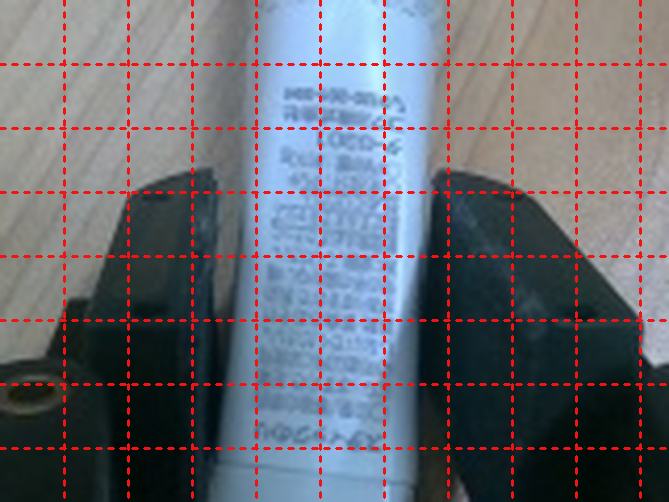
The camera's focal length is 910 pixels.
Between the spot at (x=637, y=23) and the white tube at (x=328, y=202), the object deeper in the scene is the spot at (x=637, y=23).
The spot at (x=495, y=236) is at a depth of 0.081m.
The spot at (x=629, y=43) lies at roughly 0.129m from the camera.
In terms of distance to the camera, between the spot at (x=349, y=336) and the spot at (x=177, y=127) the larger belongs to the spot at (x=177, y=127).
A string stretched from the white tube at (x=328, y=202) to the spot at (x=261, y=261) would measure 0.008m.
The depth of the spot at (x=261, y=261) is 0.083m.
